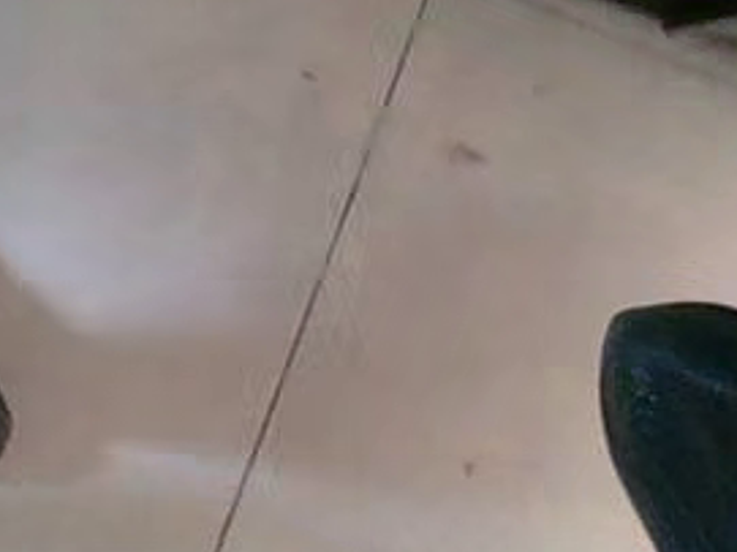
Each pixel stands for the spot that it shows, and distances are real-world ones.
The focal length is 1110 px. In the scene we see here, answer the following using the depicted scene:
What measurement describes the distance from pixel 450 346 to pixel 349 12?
0.650 ft

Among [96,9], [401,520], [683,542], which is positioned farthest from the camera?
[401,520]

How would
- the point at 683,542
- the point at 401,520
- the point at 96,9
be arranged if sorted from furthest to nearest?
the point at 401,520
the point at 96,9
the point at 683,542

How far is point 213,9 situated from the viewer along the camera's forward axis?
589 mm

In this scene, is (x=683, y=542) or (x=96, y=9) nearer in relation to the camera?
(x=683, y=542)

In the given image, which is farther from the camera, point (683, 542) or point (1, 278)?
point (1, 278)

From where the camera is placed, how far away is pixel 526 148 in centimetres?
64.1

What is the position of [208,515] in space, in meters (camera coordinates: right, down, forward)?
(-0.094, 0.139, 0.637)

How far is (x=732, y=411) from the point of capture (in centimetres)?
8.6

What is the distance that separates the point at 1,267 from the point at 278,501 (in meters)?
0.21

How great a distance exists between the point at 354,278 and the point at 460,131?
0.10m

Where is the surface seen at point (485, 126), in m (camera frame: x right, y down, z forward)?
(0.064, -0.084, 0.634)

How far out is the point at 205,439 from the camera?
62.9 cm

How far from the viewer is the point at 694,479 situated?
0.305 feet

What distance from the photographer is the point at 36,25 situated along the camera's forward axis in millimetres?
572

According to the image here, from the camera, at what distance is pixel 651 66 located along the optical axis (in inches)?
25.50

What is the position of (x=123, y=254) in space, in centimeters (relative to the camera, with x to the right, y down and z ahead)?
(-13.7, -1.1, 60.2)

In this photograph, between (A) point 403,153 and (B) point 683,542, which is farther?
(A) point 403,153

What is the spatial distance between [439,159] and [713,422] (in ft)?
1.79

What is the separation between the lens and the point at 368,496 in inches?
25.72

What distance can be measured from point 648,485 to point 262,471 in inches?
21.76

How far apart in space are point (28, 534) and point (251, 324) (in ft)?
0.58

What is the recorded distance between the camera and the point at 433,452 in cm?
65.8
